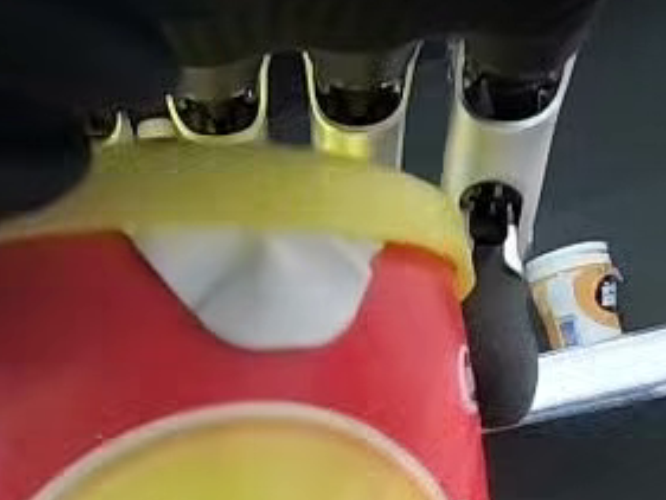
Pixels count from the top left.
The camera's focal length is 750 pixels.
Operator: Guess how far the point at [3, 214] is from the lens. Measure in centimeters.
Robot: Around 6.3cm.
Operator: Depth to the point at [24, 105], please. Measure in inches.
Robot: Estimated at 2.3in.
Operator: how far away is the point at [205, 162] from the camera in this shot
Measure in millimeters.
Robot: 78mm or so.
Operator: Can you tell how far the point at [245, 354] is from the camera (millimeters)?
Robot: 73mm from the camera.
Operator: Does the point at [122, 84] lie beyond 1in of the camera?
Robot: Yes
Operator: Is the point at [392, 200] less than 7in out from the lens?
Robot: Yes
